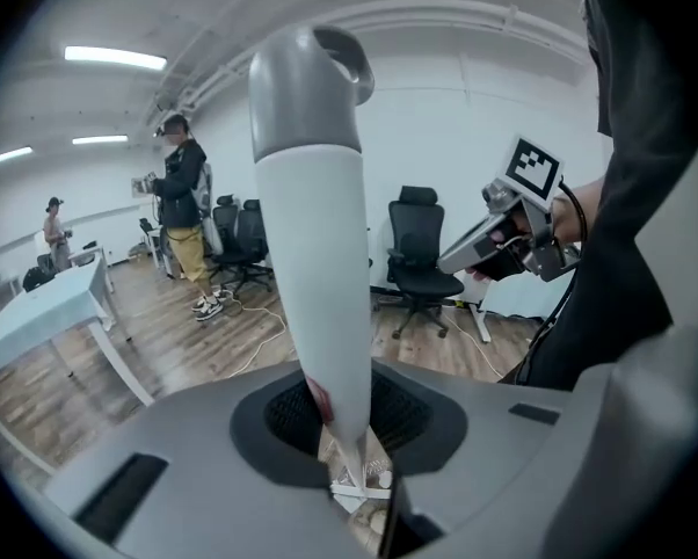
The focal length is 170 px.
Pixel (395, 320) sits 152.1 cm from the camera.
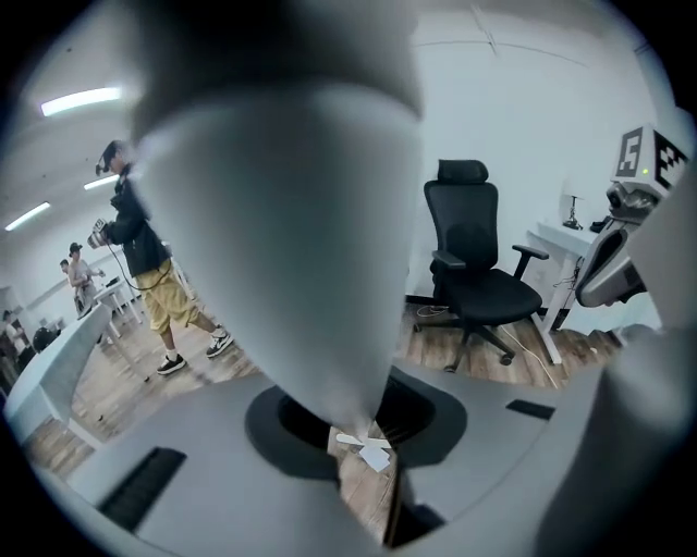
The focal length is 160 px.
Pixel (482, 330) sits 84.8 cm from the camera.
